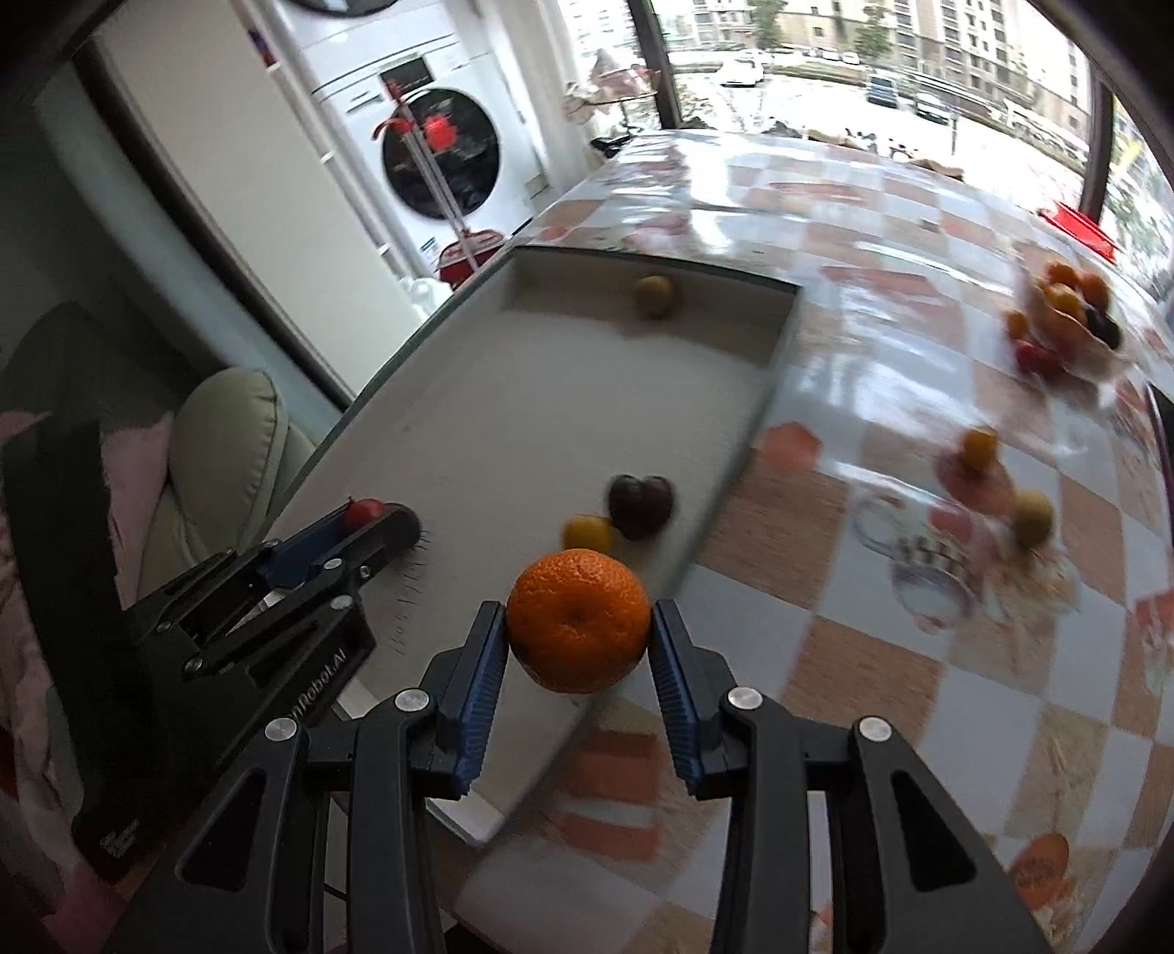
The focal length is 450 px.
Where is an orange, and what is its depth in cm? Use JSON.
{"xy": [578, 621], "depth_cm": 10.4}
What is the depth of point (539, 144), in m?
1.47
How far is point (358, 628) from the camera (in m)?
0.12
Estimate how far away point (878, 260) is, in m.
0.24
